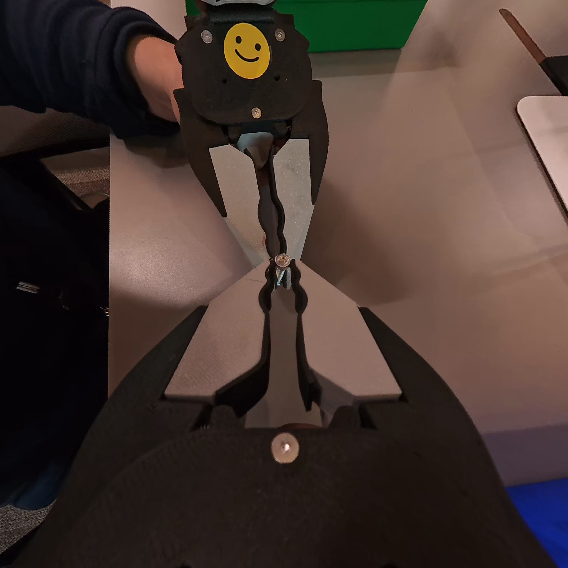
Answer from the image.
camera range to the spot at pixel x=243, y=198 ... 0.15 m
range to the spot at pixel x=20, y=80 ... 0.24 m
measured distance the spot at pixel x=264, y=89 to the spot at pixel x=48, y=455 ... 0.42 m
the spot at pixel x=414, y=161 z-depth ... 0.27 m
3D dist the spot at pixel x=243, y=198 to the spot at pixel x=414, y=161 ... 0.23 m
